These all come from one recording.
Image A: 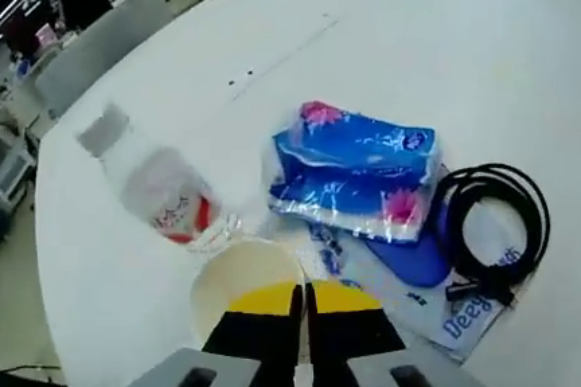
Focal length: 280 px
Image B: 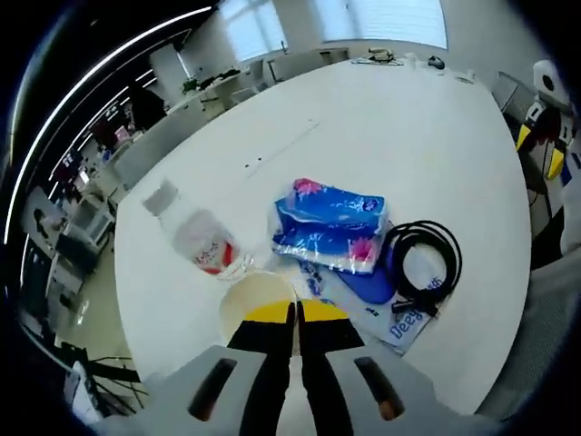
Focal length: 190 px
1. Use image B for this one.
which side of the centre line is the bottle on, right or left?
left
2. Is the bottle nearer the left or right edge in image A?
left
